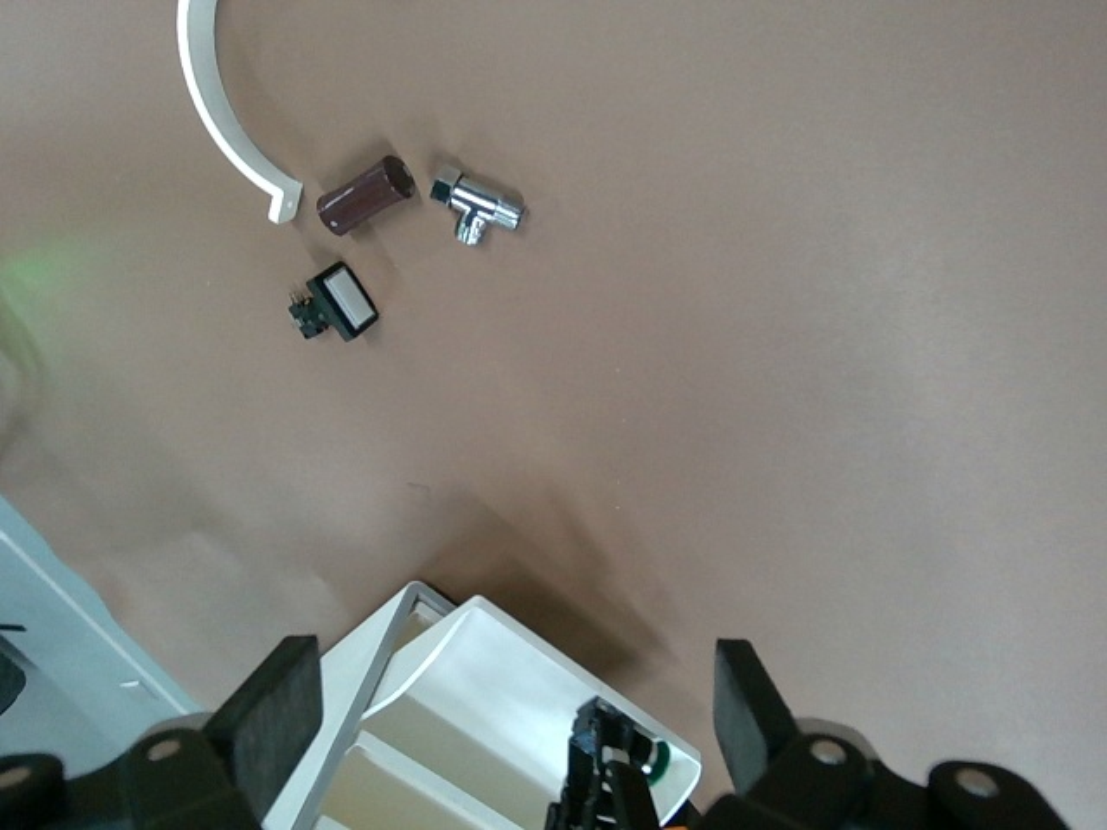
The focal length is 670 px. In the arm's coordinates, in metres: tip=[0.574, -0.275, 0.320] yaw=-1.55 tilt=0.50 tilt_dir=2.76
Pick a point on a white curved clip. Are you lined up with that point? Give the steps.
White curved clip: pixel (204, 94)
Spot straight below the gripper: (646, 262)
Gap right in the picture ~ -0.284 m
Gap up in the picture ~ 0.101 m
Picture right, in the arm's axes = (cos(yaw), sin(yaw)) = (cos(-1.55), sin(-1.55)) = (0.021, -1.000)
Picture up, in the arm's axes = (-sin(yaw), cos(yaw)) = (1.000, 0.021)
Move = gap right * picture right + gap up * picture up = -0.284 * (0.021, -1.000) + 0.101 * (1.000, 0.021) = (0.095, 0.286) m
New position = tip + move = (0.574, -0.275) + (0.095, 0.286) = (0.669, 0.011) m
Length of the move = sqrt(0.095**2 + 0.286**2) = 0.301 m
Lined up (within 0.02 m)? 0.301 >= 0.02, so no
